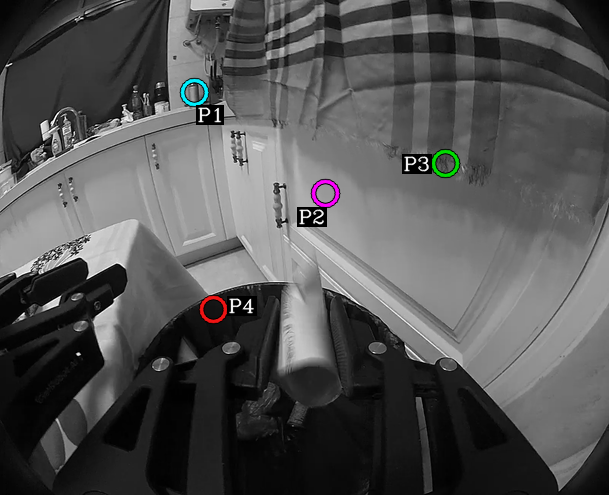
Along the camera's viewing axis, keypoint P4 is 10.7 inches out.
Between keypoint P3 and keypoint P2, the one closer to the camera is keypoint P3.
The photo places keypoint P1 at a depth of 42.5 inches.
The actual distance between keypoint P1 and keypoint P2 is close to 50.3 inches.
